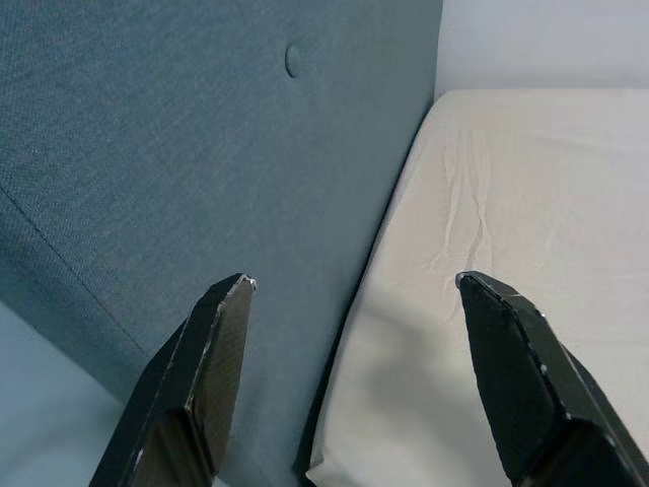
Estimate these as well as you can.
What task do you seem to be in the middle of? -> I may be about to work on the bedding, since my open gripper is over the edge of a bed, but the exact task isn't clear.
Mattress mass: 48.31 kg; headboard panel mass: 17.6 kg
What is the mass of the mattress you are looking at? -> 48.31 kg
Depth reading at point (279, 289) (centimeters)? -> Estimated at 33.5 cm.
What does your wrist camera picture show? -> It shows two dark gripper fingers held open in front of a mattress with a cream sheet, next to a blue-grey upholstered panel with a button.
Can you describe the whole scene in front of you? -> A blue-grey fabric panel that looks like a headboard, with a button and a seam, fills the left side. Beside it is a mattress covered in a slightly wrinkled cream sheet, with a pale wall behind. My two worn, dark gripper fingers reach in from the bottom and are open, with nothing held between them.
Verify: the blue headboard @ (203, 152) has smaller depth from the camera than point (21, 132). -> no
